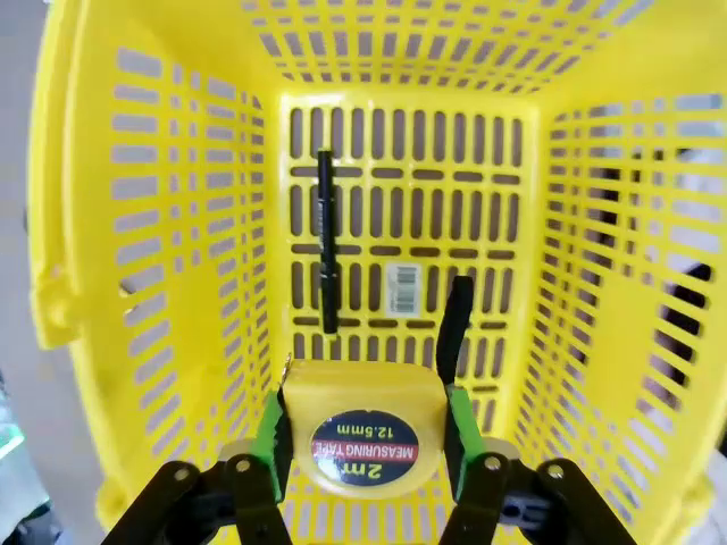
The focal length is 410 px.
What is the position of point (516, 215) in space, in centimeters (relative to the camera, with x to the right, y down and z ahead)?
(10.8, -4.8, 27.6)

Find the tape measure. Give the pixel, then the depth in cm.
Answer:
(360, 425), 12.8 cm

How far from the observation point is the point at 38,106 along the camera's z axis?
0.088 m

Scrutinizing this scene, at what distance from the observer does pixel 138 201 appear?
0.136 metres

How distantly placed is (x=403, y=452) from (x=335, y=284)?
0.167 metres

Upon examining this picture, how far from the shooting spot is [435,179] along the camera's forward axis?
0.272 meters

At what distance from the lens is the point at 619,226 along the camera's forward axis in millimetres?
185

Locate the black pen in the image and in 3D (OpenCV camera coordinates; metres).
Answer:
[326, 242], at (-0.025, -0.027, 0.275)

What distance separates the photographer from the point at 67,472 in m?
0.366

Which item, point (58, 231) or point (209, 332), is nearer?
point (58, 231)

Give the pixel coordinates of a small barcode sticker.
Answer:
(404, 288)

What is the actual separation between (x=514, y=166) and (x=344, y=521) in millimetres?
274

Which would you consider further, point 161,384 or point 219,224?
point 219,224

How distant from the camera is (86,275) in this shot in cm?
11.2

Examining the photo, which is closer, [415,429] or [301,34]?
[415,429]

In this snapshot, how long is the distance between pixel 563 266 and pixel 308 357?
19.3cm

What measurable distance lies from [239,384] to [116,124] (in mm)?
168

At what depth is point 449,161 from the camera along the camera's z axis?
269mm

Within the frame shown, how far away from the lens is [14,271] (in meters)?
0.303

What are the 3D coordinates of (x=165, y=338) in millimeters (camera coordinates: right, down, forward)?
(-84, 23, 159)
